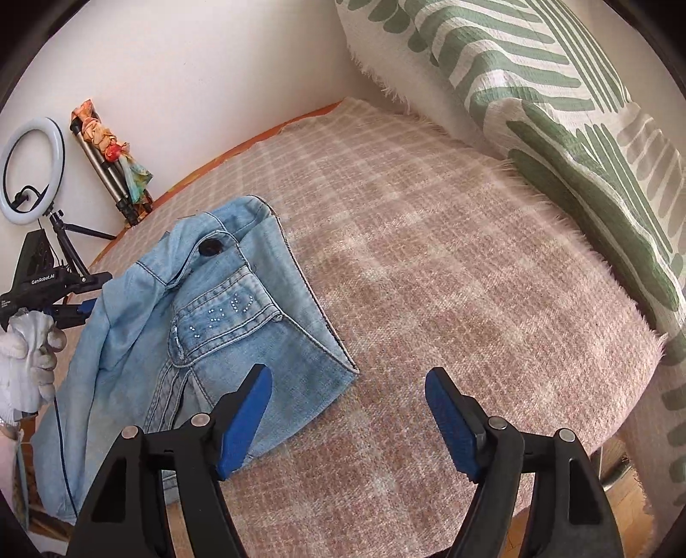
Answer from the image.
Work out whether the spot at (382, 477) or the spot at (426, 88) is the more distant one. the spot at (426, 88)
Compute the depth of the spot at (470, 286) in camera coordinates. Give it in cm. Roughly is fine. 16cm
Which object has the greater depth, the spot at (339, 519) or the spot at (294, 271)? the spot at (294, 271)
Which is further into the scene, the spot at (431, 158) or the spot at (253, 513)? the spot at (431, 158)
